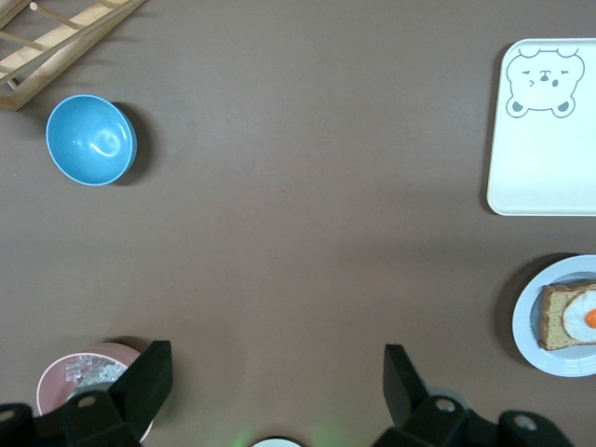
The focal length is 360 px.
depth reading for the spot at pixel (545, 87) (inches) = 21.6
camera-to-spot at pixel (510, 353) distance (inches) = 25.3
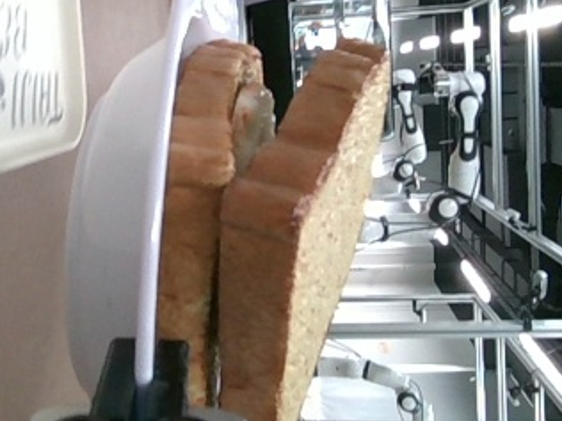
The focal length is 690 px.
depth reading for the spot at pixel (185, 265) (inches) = 6.5
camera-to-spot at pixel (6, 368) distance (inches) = 13.1
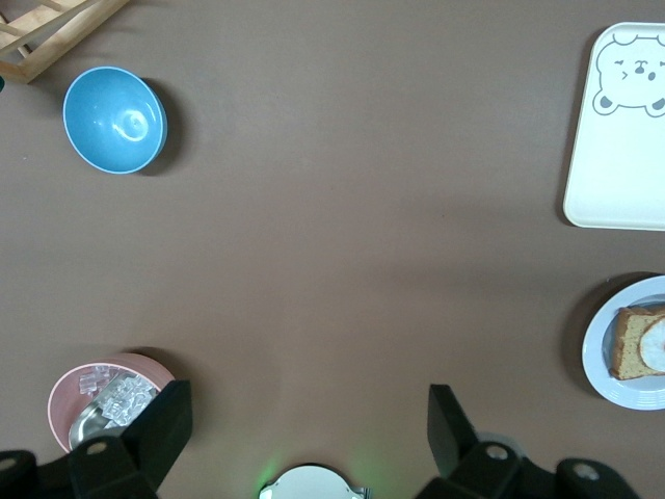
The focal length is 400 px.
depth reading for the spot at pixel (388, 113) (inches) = 21.8
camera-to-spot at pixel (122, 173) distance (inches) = 21.0
